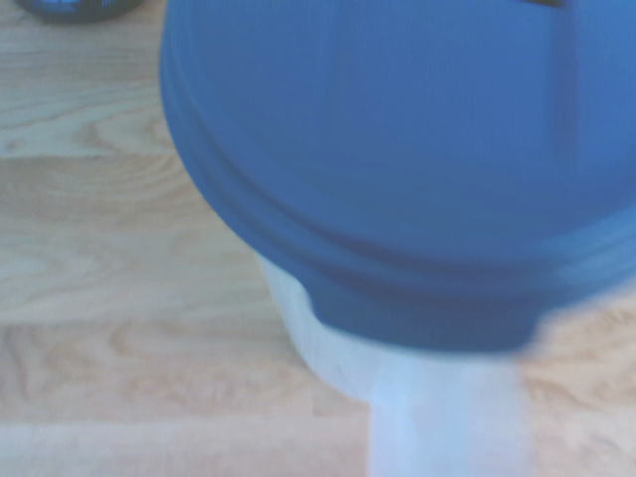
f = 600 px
### Give me the depth of the pale handle at (446, 416). Measure in millimeters. Return JSON.
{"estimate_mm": 295}

### How far into the scene is pixel (60, 381), counting from the camera? Measure in millimeters. Return JSON.
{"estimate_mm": 311}

### Pixel (113, 304) — depth? Measure in millimeters. Return JSON.
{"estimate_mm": 326}

### How far off is the pale handle at (446, 416) from pixel (137, 308)? Measure in millimeters. Return JSON.
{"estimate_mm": 169}

